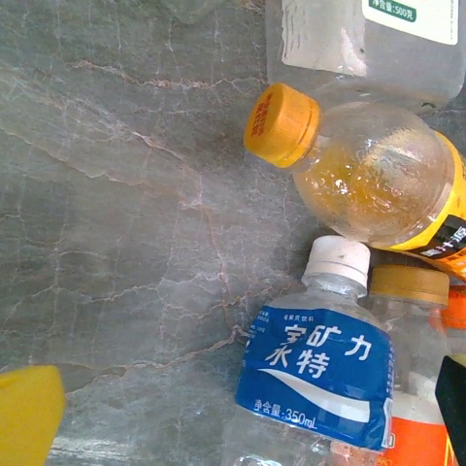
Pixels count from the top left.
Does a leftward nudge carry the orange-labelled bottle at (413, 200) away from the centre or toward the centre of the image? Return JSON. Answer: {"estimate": "toward the centre"}
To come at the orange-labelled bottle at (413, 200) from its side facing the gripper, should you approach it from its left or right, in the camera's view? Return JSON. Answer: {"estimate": "left"}
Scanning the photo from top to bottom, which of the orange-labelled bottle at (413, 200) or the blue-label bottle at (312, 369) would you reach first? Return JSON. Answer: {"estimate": "the orange-labelled bottle"}
